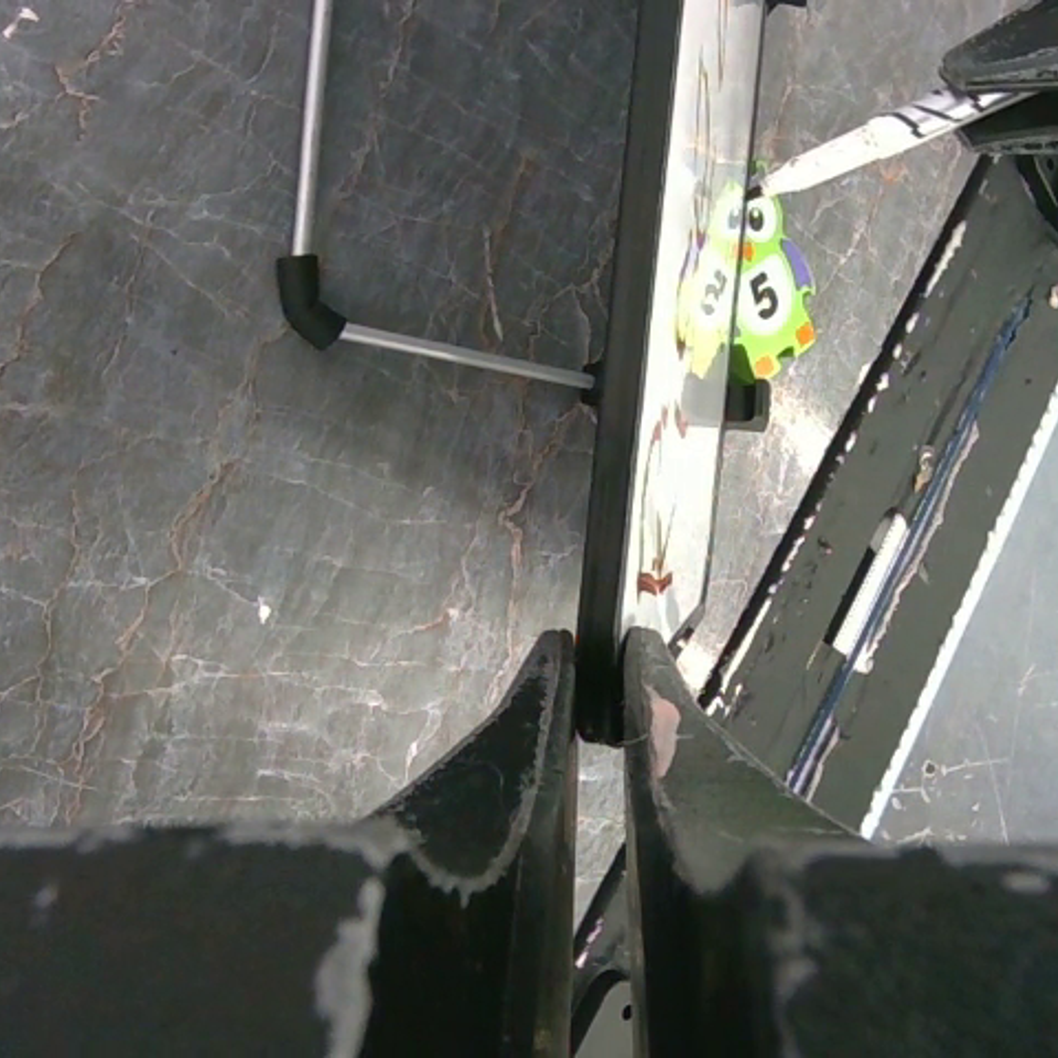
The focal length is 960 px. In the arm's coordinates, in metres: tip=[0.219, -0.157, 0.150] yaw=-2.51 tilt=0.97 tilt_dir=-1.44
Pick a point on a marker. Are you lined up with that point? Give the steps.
Marker: at (898, 131)
Going straight down, the gripper lands at: (307, 570)
Error right in the image: about 0.106 m
Error up in the image: about 0.108 m
Image right, in the arm's axes = (cos(yaw), sin(yaw)) = (cos(-2.51), sin(-2.51)) = (-0.807, -0.590)
Image up, in the arm's axes = (-sin(yaw), cos(yaw)) = (0.590, -0.807)
Move = error right * image right + error up * image up = 0.106 * (-0.807, -0.590) + 0.108 * (0.590, -0.807) = (-0.022, -0.150) m
New position = tip + move = (0.219, -0.157) + (-0.022, -0.150) = (0.197, -0.307) m
Length of the move = sqrt((-0.022)^2 + (-0.150)^2) = 0.152 m
Lined up (within 0.02 m)? 0.152 >= 0.02, so no
